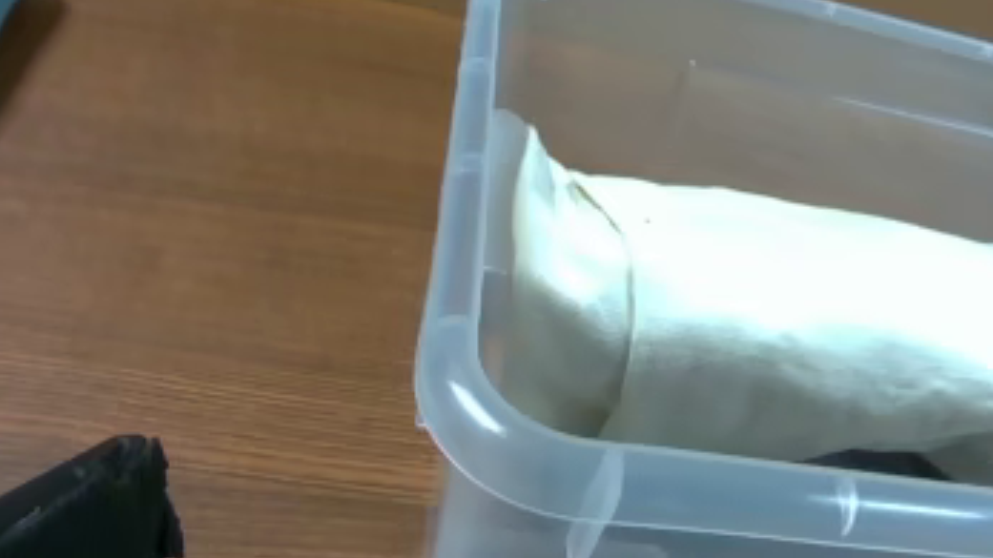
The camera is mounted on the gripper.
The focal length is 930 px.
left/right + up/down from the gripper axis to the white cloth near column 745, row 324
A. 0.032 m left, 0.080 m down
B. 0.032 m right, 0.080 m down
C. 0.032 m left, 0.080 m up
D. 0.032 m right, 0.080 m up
B
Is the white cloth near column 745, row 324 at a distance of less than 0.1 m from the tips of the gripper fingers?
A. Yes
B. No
B
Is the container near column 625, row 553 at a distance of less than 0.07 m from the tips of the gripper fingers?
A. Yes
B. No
B
